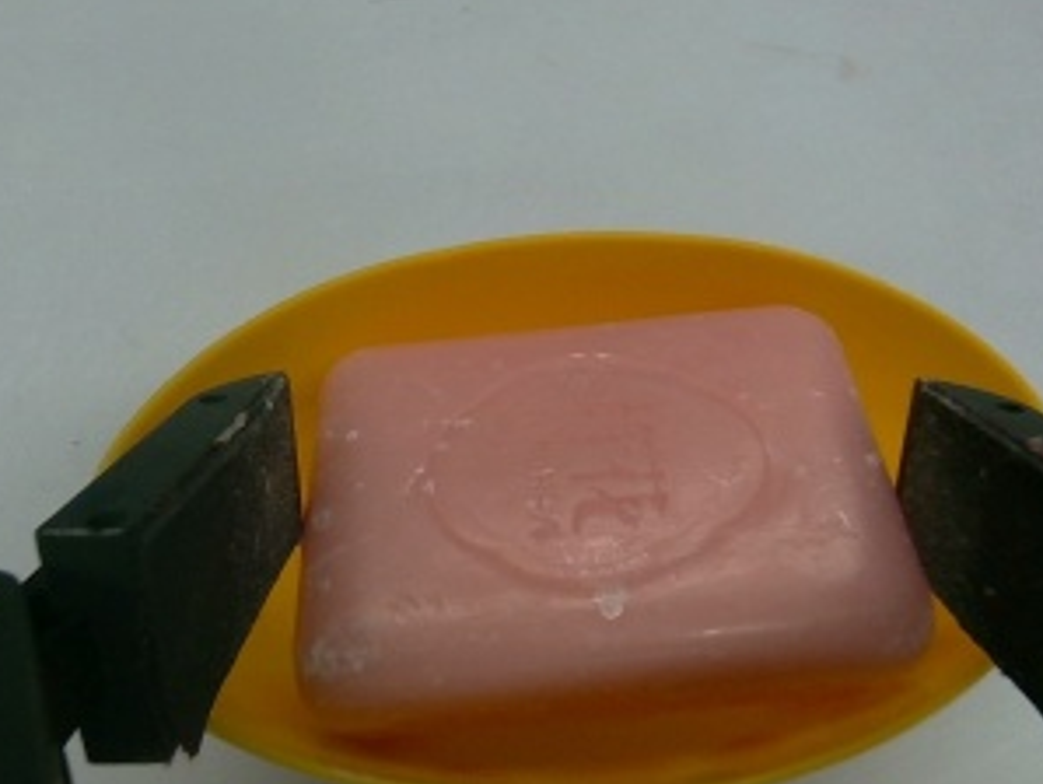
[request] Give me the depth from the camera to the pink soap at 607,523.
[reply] about 9.6 cm
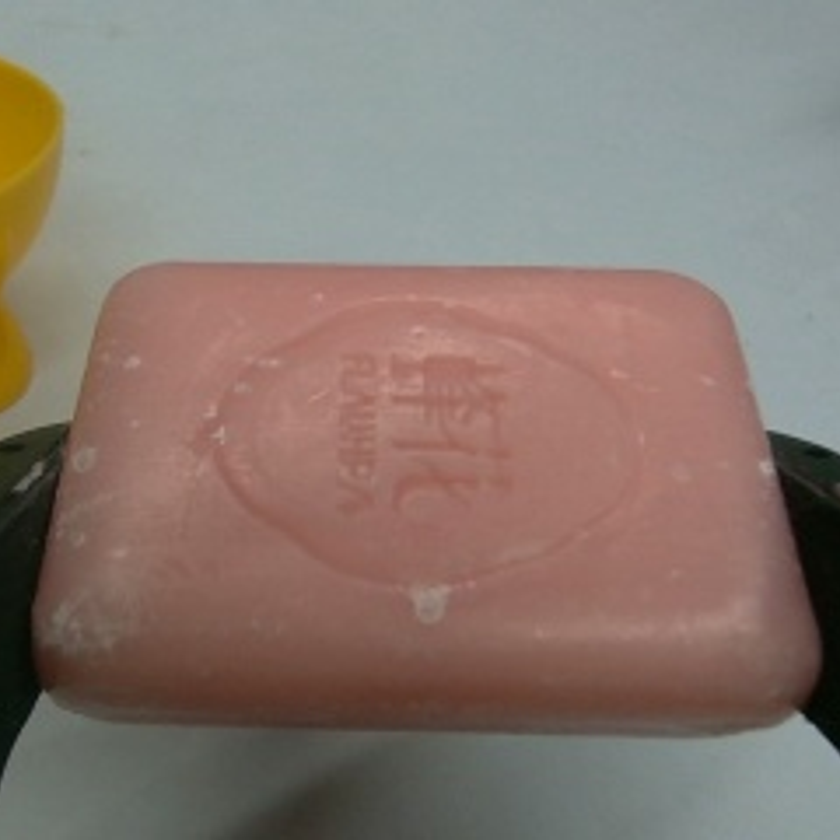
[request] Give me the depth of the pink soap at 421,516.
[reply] about 7.1 cm
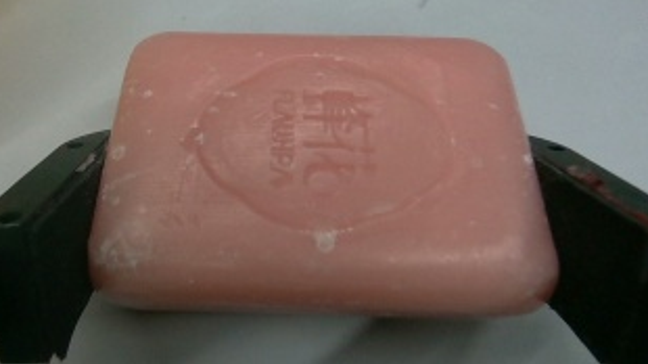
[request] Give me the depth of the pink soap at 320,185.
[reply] about 7.0 cm
